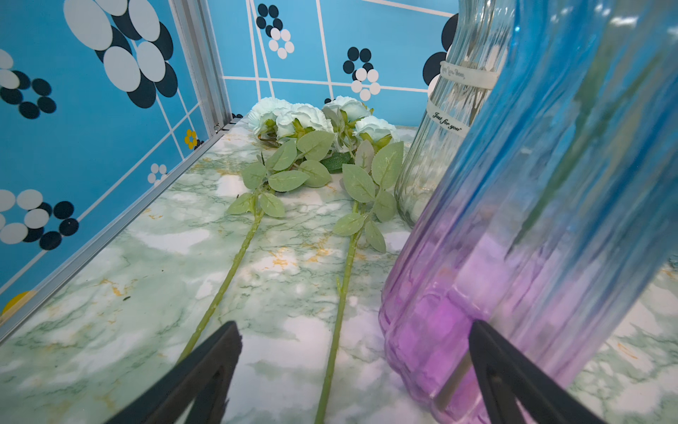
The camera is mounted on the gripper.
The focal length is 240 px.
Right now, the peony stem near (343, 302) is 98 mm from the gripper tips.
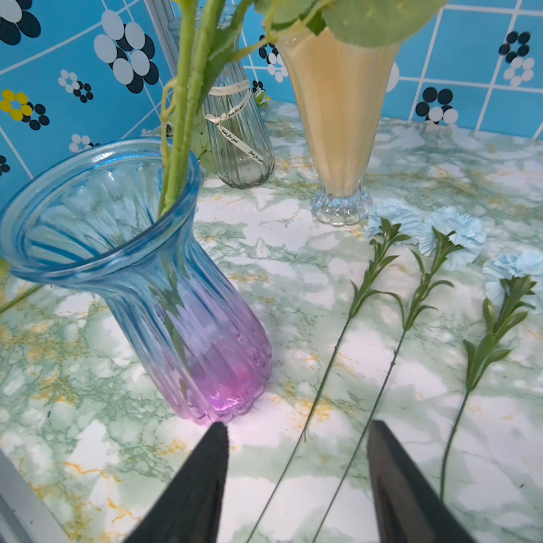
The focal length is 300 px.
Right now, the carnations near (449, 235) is 316 mm from the gripper tips.
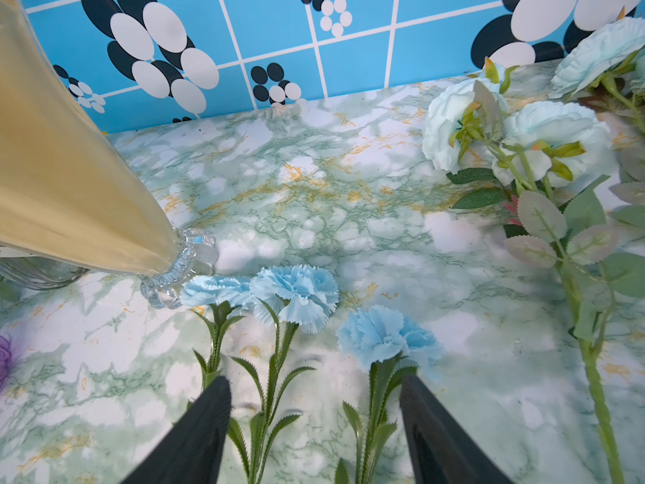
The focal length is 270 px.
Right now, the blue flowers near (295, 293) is 108 mm from the gripper tips.
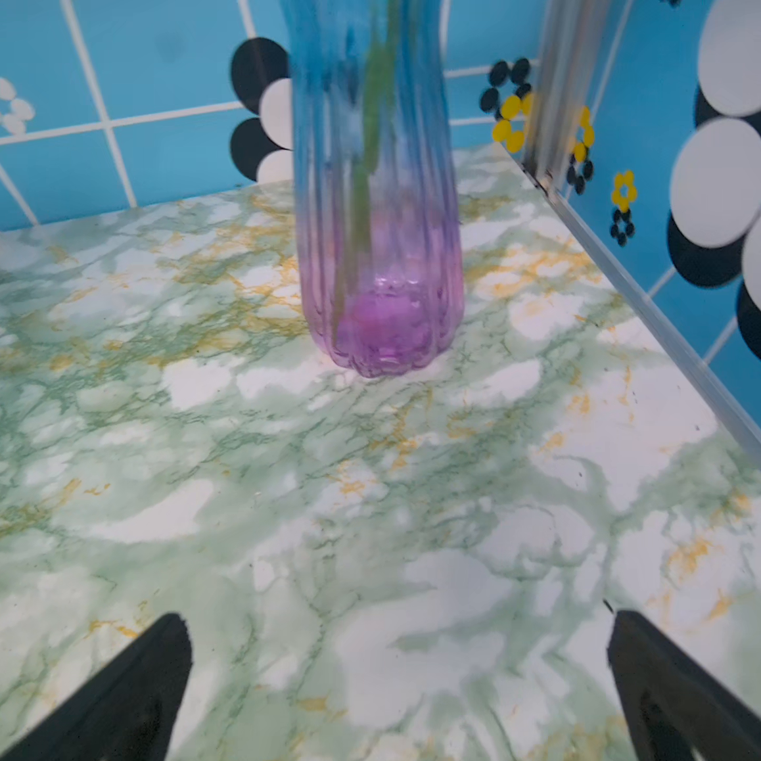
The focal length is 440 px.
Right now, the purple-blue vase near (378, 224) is 188 mm from the gripper tips.
